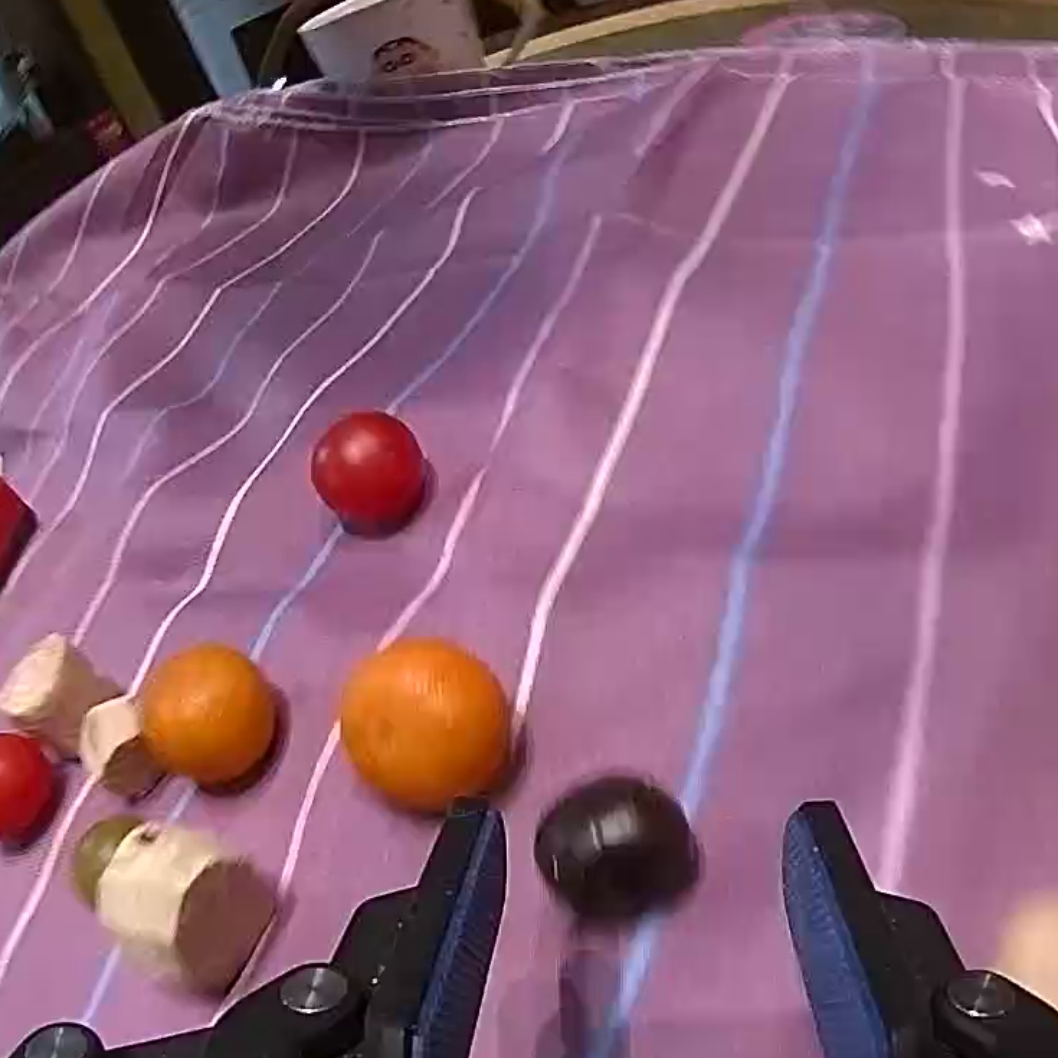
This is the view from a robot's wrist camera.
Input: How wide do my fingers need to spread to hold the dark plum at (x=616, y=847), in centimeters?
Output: about 2.7 centimeters
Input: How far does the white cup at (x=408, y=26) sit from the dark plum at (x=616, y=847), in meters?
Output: about 0.461 meters
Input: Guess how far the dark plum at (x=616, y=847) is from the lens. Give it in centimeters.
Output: about 14.7 centimeters
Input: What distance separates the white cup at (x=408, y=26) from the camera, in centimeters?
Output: about 40.8 centimeters
